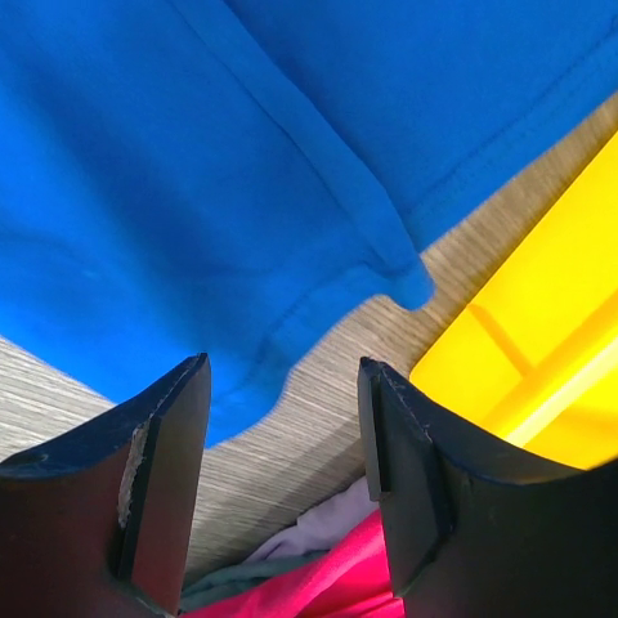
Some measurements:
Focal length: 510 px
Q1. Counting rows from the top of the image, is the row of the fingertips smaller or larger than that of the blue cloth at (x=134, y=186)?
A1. Larger

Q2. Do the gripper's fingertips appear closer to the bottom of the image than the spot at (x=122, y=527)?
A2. No

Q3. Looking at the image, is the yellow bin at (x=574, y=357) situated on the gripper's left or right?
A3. Right

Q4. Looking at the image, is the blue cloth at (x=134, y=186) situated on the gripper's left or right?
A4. Left

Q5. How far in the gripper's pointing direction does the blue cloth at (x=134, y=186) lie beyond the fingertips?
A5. Approximately 0.03 metres

